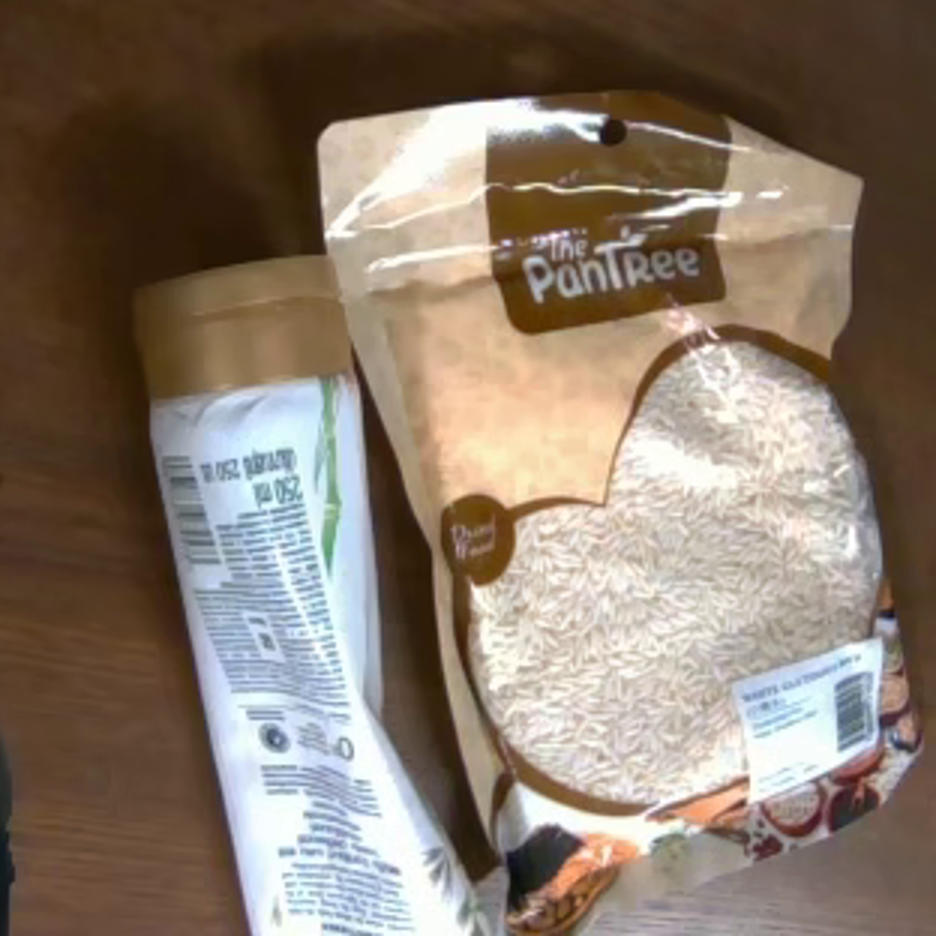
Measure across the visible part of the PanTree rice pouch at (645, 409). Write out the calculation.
Actual span ≈ 22.3 cm
Edges: (562, 96), (765, 855)
Span in pixels = √((765 − 562)² + (855 − 96)²) = 786 px
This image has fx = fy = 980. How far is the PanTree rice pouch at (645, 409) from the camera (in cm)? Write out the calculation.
Distance from the camera = focal length × actual span ÷ span in pixels = 980 × 22.3 ÷ 786 = 27.8 cm
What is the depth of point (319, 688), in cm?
21.8
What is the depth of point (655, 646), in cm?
27.2
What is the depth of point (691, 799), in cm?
27.0
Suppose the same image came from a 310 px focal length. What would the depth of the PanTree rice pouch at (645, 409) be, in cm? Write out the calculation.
Distance from the camera = focal length × actual span ÷ span in pixels = 310 × 22.3 ÷ 786 = 8.8 cm
